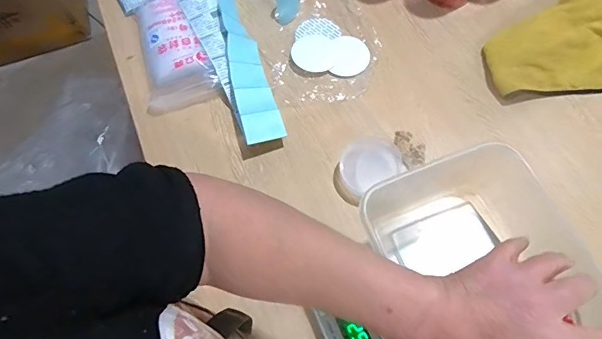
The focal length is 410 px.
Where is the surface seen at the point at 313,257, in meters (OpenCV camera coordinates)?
(0.009, 0.061, 0.296)

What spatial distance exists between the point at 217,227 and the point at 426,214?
0.31 metres

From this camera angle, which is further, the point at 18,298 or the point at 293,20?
the point at 293,20

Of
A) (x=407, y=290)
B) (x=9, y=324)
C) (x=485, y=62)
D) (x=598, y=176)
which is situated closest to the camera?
(x=9, y=324)

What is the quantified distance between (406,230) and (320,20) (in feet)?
1.34

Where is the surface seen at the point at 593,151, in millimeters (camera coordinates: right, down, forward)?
(433, -28, 596)

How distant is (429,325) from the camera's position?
0.29 meters

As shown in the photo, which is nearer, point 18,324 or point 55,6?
point 18,324

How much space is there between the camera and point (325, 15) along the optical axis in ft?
2.34

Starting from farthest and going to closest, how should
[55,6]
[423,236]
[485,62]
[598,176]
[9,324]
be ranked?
[55,6] → [485,62] → [598,176] → [423,236] → [9,324]

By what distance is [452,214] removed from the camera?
50.8 cm

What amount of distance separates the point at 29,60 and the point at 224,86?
1.59 m

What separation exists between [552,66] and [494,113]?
0.12 metres

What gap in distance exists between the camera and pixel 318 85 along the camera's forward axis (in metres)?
0.66

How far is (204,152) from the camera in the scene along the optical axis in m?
0.66

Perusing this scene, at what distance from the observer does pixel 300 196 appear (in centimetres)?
61.6

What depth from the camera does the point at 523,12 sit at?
0.70 metres

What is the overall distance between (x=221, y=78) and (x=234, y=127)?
84mm

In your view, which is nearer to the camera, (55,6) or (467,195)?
(467,195)

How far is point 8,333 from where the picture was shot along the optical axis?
0.17 meters

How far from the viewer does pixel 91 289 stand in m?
0.22

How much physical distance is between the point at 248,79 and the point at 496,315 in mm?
496

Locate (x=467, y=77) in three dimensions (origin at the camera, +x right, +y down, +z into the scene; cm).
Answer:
(27.6, -15.2, 65.8)
